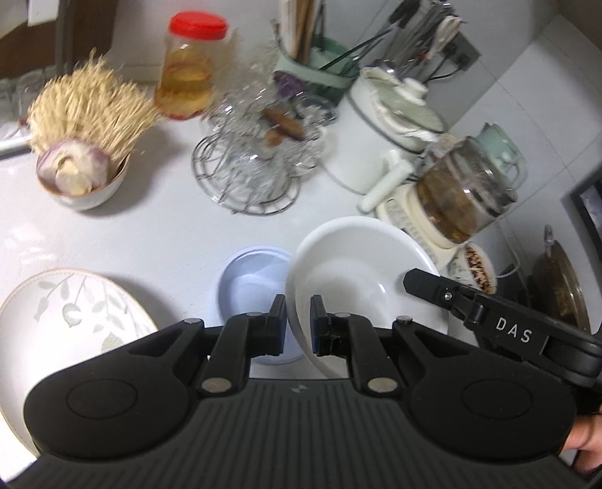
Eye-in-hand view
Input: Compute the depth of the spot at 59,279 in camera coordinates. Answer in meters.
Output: Close to 0.182 m.
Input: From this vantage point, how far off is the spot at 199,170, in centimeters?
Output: Depth: 37.3 cm.
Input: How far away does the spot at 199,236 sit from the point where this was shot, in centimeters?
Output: Maybe 32.6 cm.
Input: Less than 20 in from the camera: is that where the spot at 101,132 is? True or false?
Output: true
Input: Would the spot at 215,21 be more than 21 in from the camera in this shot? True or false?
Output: false
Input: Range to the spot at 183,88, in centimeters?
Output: Around 37.1 cm.
